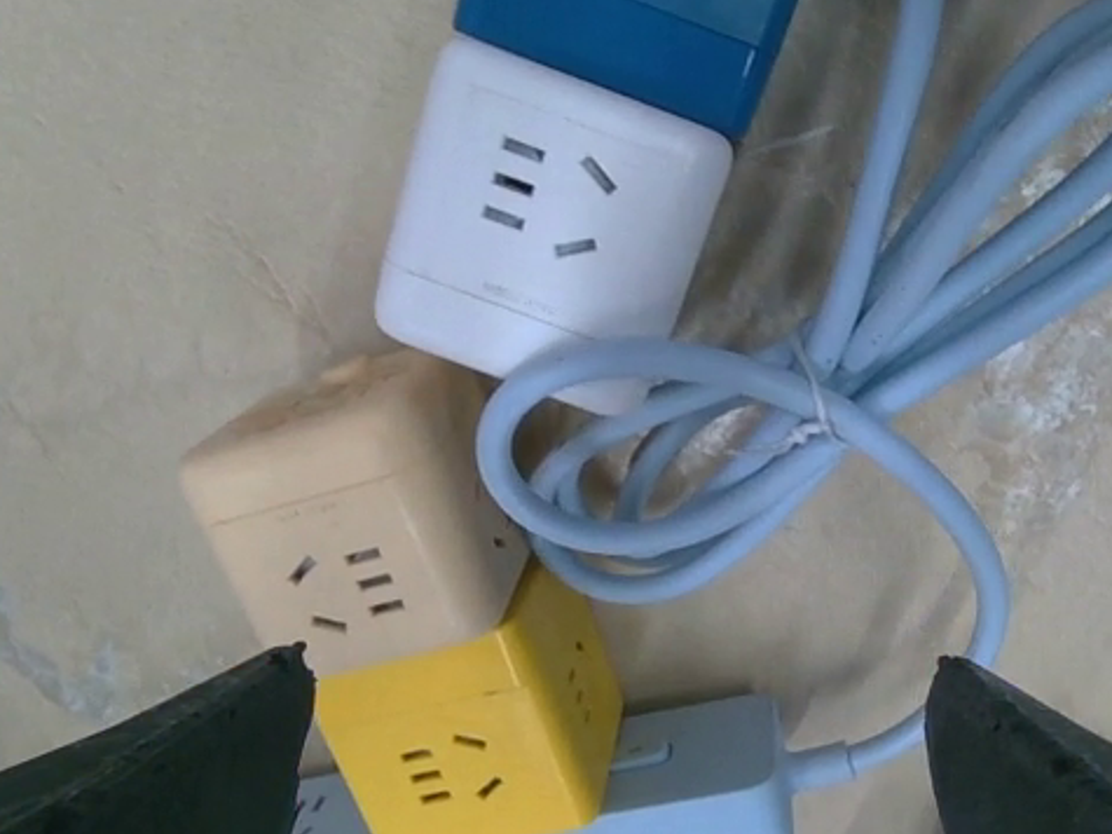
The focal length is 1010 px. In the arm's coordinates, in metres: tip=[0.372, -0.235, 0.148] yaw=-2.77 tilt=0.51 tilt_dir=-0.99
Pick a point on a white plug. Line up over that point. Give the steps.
White plug: at (565, 181)
Spot straight below the gripper: (668, 514)
Offset right in the picture ≈ -0.019 m
Offset up in the picture ≈ 0.066 m
Picture right, in the arm's axes = (cos(yaw), sin(yaw)) = (cos(-2.77), sin(-2.77)) = (-0.932, -0.363)
Picture up, in the arm's axes = (-sin(yaw), cos(yaw)) = (0.363, -0.932)
Move = offset right × picture right + offset up × picture up = -0.019 × (-0.932, -0.363) + 0.066 × (0.363, -0.932) = (0.042, -0.055) m
New position = tip + move = (0.372, -0.235) + (0.042, -0.055) = (0.414, -0.290) m
Length of the move = √(0.042² + (-0.055)²) = 0.069 m
Lined up before the move (within 0.02 m)? 0.069 ≥ 0.02, so no
